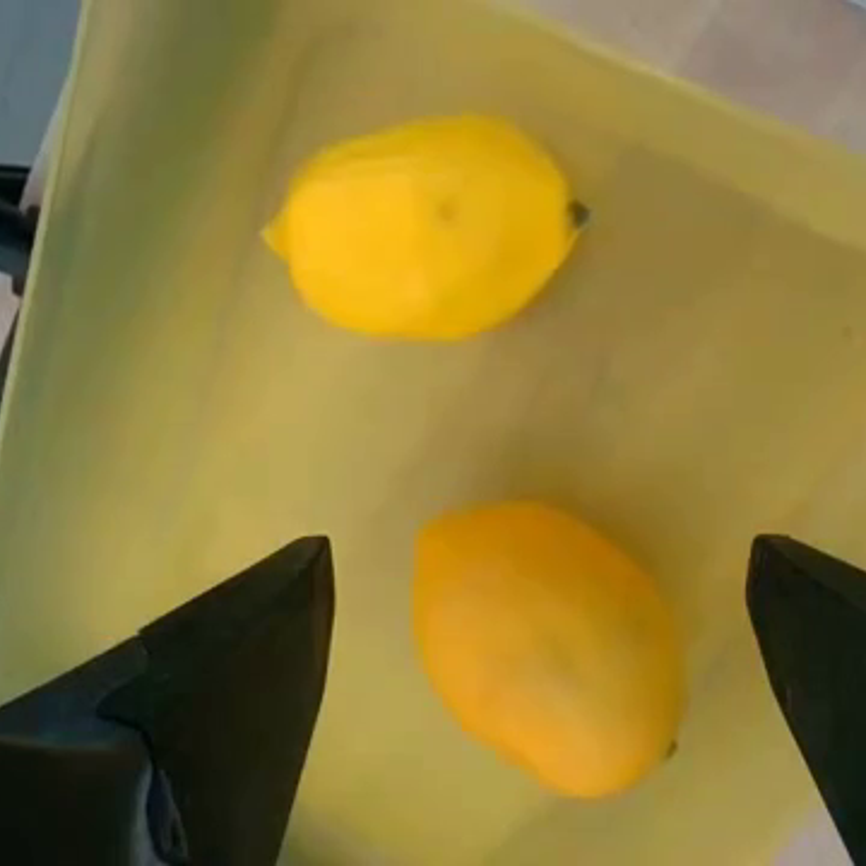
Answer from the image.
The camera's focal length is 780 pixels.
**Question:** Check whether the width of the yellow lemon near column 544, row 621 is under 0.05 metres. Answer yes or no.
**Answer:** no

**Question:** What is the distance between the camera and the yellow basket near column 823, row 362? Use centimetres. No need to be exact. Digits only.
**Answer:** 18

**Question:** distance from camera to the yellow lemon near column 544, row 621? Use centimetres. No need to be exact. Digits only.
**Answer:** 17

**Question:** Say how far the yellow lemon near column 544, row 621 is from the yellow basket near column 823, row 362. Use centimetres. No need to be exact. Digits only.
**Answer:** 9

